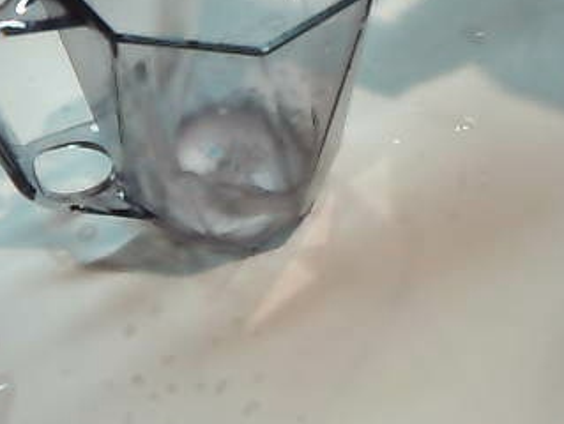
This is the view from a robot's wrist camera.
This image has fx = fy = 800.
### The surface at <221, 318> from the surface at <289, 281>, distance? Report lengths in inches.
0.9

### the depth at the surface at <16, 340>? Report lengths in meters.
0.239

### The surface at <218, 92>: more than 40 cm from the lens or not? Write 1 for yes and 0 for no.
0

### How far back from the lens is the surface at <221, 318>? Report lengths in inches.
9.6

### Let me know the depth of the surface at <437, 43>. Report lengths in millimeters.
305

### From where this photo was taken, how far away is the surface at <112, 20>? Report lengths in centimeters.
22.1

